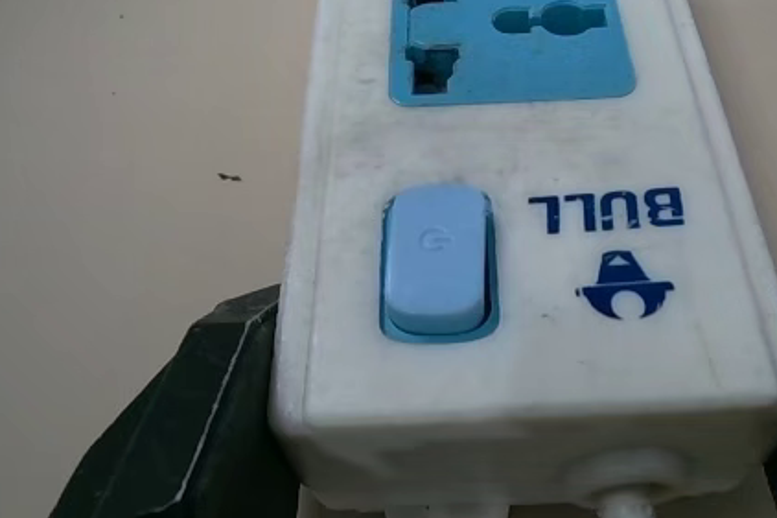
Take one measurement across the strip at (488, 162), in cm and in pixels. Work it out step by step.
Actual size ~ 5.4 cm
Opposite edges: (293, 226), (715, 88)
Size in the image = sqrt((715 - 293)**2 + (226 - 88)**2) = 444 px
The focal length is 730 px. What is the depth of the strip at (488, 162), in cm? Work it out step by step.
Depth = focal length * actual size / size in the image = 730 * 5.4 / 444 = 8.9 cm
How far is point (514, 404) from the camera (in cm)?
6.9
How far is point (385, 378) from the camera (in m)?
0.070
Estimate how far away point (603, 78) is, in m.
0.091
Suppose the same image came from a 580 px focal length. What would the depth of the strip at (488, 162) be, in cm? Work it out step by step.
Depth = focal length * actual size / size in the image = 580 * 5.4 / 444 = 7.1 cm
